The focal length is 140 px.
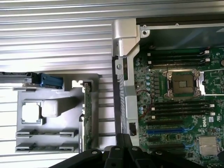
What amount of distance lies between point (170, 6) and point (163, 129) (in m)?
0.34

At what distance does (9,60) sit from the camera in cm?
38.2

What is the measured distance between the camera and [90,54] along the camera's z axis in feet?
1.26

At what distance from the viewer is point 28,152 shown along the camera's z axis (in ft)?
1.11

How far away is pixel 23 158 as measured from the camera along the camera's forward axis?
0.37 metres

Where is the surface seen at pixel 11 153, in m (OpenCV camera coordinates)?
(-0.273, 0.183, 0.369)

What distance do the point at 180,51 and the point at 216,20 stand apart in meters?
0.15

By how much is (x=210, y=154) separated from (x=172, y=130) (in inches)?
4.35

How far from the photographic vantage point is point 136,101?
0.670ft

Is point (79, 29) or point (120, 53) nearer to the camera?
point (120, 53)

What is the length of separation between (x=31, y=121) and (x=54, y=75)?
13.4 centimetres

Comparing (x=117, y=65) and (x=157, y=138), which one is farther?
(x=157, y=138)

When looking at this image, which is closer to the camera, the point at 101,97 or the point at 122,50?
the point at 122,50

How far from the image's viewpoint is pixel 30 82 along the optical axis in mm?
221

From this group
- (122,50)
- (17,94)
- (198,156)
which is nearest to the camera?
(122,50)

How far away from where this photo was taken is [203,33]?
0.26 m

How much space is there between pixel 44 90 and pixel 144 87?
267 mm

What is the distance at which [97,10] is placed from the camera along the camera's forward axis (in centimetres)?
38.6

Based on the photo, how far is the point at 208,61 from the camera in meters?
0.34

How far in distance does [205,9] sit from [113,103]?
0.36m

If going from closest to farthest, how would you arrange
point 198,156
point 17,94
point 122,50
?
point 122,50 → point 198,156 → point 17,94

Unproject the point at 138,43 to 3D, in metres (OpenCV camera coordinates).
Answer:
(0.042, -0.068, 0.219)

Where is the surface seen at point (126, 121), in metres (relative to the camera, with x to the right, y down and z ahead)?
(0.022, 0.055, 0.209)
